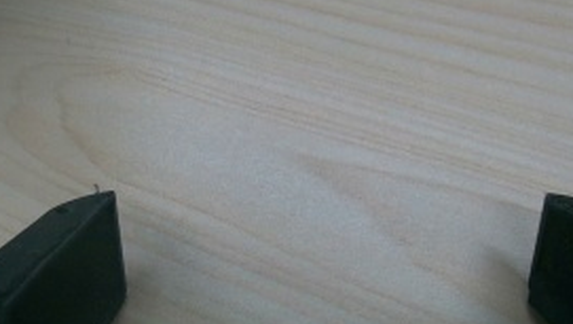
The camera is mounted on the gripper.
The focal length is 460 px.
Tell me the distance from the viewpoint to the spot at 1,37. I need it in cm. 13.8 centimetres.
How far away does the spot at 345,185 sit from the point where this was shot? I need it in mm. It's roughly 113 millimetres from the lens.
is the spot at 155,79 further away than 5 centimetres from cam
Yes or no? Yes.
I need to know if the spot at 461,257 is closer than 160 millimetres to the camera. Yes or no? Yes.
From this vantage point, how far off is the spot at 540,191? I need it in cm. The spot at 540,191 sits about 11.2 centimetres away.
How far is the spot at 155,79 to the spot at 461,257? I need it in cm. Best guess: 9.2 centimetres.
